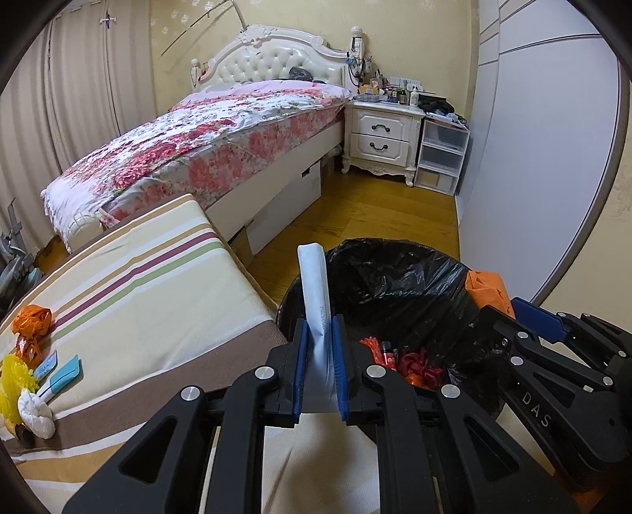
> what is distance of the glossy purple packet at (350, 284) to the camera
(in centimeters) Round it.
I can't spot any glossy purple packet.
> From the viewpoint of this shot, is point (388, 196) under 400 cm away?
Yes
